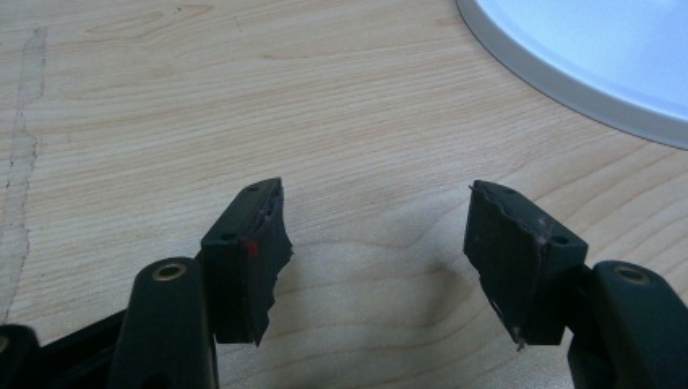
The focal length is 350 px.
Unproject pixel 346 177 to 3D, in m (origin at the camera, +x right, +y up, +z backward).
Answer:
(0.001, 0.007, -0.132)

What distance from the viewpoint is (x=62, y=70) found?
16.2cm

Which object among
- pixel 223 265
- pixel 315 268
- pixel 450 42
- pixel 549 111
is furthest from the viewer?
pixel 450 42

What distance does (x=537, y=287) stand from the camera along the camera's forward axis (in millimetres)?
68

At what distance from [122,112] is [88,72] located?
0.04 meters

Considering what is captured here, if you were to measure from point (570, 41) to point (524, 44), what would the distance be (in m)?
0.02

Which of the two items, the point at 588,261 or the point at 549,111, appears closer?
the point at 588,261

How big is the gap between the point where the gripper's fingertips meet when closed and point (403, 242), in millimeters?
14

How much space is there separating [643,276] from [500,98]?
11.0 cm

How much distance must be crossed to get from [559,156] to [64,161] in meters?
0.19

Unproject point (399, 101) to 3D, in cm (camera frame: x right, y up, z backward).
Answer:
(2.4, 4.1, -15.3)

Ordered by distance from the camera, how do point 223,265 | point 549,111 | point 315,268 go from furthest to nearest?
point 549,111 > point 315,268 > point 223,265

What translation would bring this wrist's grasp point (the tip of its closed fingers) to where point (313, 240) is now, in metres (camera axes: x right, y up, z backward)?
(-0.020, -0.008, -0.005)

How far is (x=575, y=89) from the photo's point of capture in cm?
14.6

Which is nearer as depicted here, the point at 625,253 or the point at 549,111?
the point at 625,253

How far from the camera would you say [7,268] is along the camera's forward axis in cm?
11.3

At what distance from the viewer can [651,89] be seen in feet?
0.46

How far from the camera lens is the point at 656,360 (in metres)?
0.05

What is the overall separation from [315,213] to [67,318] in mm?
81

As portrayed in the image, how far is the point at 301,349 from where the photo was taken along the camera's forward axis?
101 millimetres

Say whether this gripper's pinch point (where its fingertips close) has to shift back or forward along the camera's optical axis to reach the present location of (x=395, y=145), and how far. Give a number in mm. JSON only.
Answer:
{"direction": "forward", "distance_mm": 27}

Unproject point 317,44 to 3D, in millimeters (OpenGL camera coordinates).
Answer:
(-13, 74, -174)

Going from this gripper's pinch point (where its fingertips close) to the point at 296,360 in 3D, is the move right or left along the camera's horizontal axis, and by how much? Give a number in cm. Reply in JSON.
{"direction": "left", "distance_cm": 2.3}

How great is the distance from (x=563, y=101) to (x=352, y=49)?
98mm

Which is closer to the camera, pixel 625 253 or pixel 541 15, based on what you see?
pixel 625 253

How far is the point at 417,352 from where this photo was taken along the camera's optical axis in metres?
0.10

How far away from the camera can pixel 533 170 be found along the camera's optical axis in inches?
5.28
